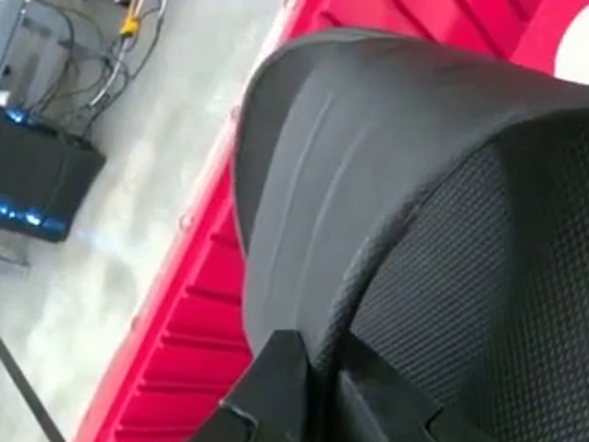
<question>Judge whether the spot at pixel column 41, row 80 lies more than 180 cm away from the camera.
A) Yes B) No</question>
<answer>A)</answer>
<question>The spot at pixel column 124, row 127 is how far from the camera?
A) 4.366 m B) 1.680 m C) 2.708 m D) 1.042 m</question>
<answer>C)</answer>
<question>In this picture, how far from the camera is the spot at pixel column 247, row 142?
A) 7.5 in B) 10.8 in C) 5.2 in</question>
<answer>A)</answer>
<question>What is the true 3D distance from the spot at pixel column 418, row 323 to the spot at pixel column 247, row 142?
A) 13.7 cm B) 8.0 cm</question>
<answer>B)</answer>
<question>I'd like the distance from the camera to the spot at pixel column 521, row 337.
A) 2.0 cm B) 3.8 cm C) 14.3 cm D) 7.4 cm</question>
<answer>C)</answer>
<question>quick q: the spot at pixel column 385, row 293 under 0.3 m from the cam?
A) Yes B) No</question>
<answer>A)</answer>
